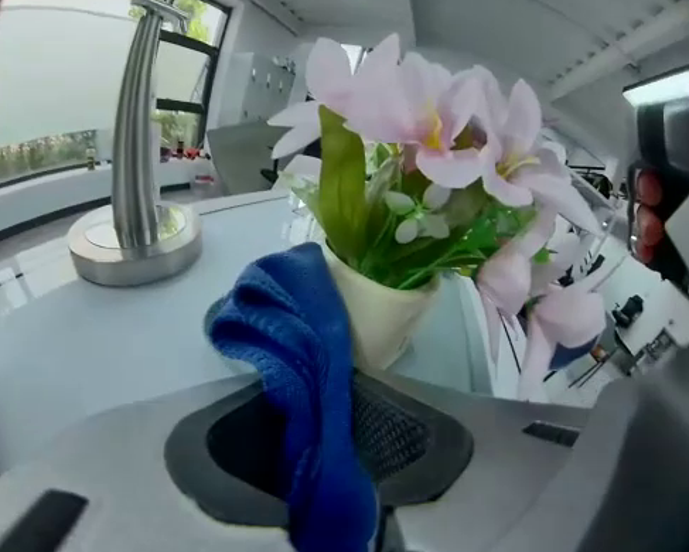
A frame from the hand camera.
10ft: is pixel (191,186) farther than that from the camera? True or false? -> false
Work out how far pixel (225,108) is from the camera's viewpoint. Tell me briefly. -> I'd estimate 6.0ft.
From this vantage point, how far off is pixel (174,163)? Tell me briefly. -> 5.4ft, roughly.
quick q: pixel (272,109) farther from cam than pixel (242,169)? True or false? -> true
Estimate how far from the lens pixel (225,173) is. Tell me briefly. -> Roughly 5.6ft from the viewpoint.
Find the distance between pixel (187,129) and the camera. Tell me briefly. -> Pixel (187,129) sits about 6.1ft away.
Next, the distance between pixel (225,108) and pixel (225,173). Tell me briefly. -> It comes to 3.4ft.
